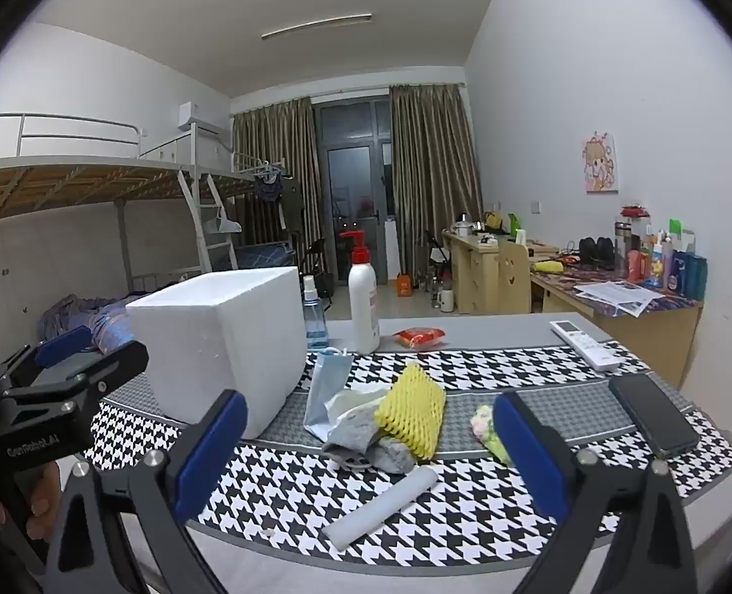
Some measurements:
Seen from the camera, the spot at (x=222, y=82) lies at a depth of 304.5cm.
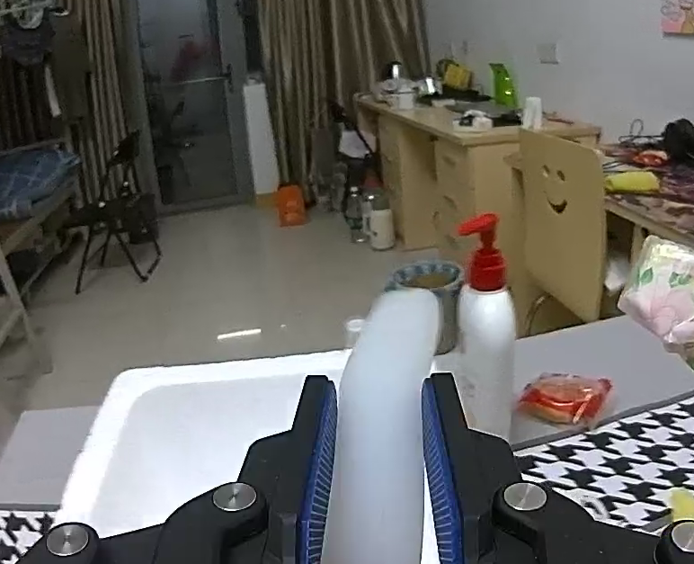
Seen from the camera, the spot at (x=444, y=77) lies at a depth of 291.9cm.
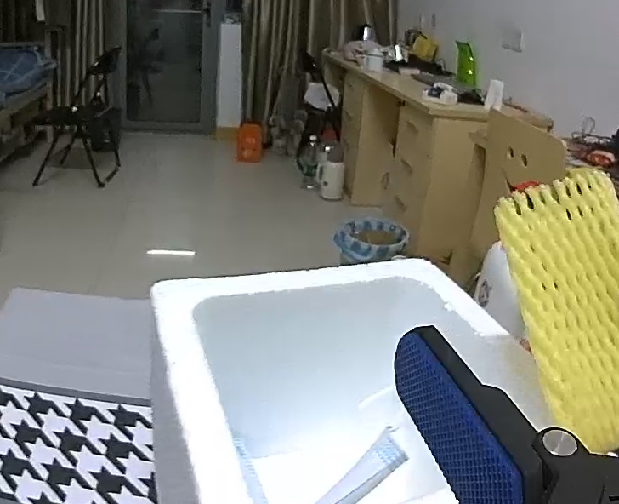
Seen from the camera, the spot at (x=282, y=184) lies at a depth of 308.4cm.
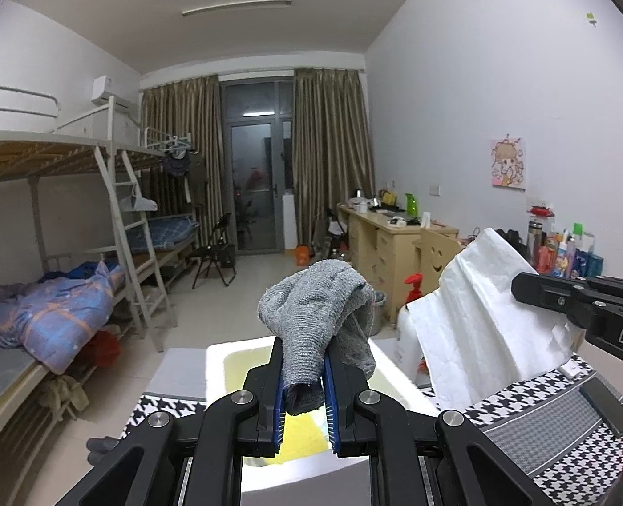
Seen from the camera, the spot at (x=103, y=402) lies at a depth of 107.2cm.
